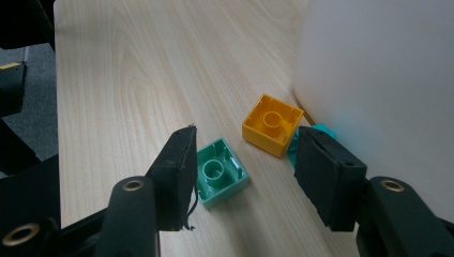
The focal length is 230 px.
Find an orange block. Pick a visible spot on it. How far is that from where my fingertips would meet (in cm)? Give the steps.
Where the fingertips would meet: at (245, 141), depth ≈ 11.2 cm
Orange block: at (270, 123), depth ≈ 16.6 cm
Forward = object depth - fingertip depth = 16.6 - 11.2 = 5.4 cm
Right of the fingertips ≈ 2.2 cm
Down from the fingertips ≈ -1.0 cm
Distance = √(forward² + right² + down²) = √(5.4² + 2.2² + (-1.0)²) = 5.9 cm
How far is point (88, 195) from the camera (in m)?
0.160
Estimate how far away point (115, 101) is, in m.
0.202
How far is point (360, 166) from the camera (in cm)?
6.3
